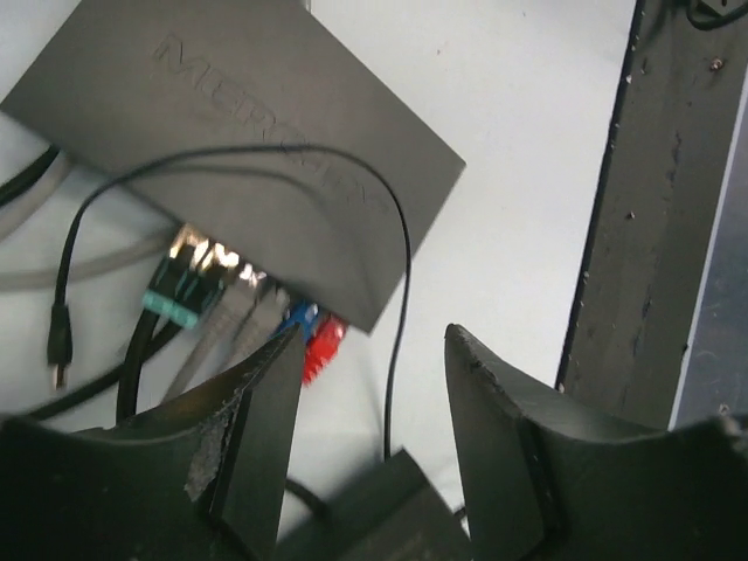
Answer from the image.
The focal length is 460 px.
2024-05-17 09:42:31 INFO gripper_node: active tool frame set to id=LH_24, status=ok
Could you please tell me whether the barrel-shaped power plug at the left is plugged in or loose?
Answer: loose, not plugged in
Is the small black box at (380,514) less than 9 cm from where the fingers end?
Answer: no
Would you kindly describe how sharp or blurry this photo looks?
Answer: The photo is somewhat soft and blurry overall.
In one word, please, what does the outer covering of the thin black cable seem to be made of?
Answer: Plastic
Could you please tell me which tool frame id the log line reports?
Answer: LH_24
